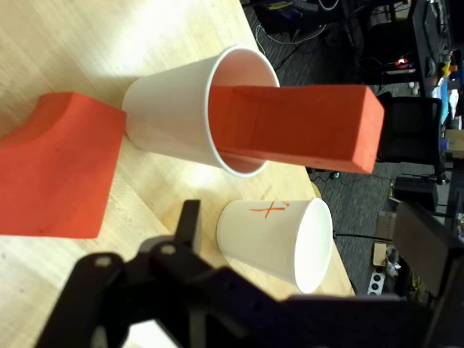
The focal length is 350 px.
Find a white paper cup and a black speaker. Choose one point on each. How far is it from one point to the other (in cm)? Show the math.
White paper cup: pixel (273, 233), depth ≈ 30.0 cm
Black speaker: pixel (413, 189), depth ≈ 468.1 cm
Gap across the image ≈ 233.5 cm
Depth gap = 468.1 - 30.0 = 438.1 cm
Total distance = √(gap across the image² + depth gap²) = √(233.5² + 438.1²) = 496.4 cm
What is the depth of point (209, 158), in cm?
20.1
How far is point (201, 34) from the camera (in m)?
0.303
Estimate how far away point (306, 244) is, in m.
0.306
